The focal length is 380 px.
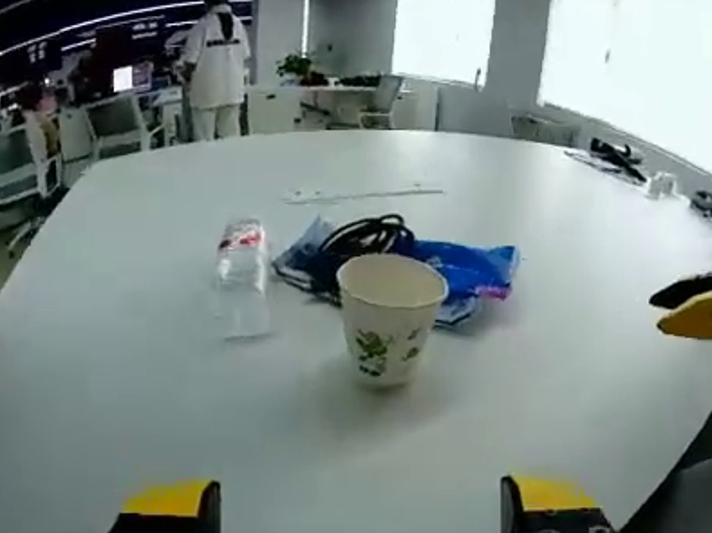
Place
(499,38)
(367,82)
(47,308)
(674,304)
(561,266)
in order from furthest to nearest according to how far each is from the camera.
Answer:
(367,82)
(499,38)
(561,266)
(47,308)
(674,304)

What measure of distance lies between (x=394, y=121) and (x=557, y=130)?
1.603 m

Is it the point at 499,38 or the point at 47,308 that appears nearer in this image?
the point at 47,308

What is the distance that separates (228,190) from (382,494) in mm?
565

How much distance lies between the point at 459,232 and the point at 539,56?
2900mm

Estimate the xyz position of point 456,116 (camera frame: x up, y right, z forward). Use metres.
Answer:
(0.754, 0.488, 1.747)

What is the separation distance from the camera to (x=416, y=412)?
0.257m

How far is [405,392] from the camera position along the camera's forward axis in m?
0.273

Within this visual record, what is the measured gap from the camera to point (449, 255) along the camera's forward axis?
0.399 meters

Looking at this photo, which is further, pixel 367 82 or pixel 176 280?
pixel 367 82

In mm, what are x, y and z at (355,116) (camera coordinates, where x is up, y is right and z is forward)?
(1432, -11, 3437)

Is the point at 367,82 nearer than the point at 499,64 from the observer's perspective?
No

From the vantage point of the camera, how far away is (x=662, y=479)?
0.191 meters

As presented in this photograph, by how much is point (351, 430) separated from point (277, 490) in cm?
6.7

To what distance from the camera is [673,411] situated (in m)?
0.252

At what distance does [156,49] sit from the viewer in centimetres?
251.7

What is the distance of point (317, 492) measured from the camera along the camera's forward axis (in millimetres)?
199

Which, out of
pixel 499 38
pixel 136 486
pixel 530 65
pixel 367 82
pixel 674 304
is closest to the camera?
pixel 136 486

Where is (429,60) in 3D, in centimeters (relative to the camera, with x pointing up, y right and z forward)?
(240.0, 82.0, 389.2)

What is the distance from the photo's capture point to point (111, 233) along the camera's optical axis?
0.485 meters

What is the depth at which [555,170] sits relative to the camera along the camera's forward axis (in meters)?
1.046

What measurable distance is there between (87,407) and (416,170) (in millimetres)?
735

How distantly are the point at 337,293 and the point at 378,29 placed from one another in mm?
5447
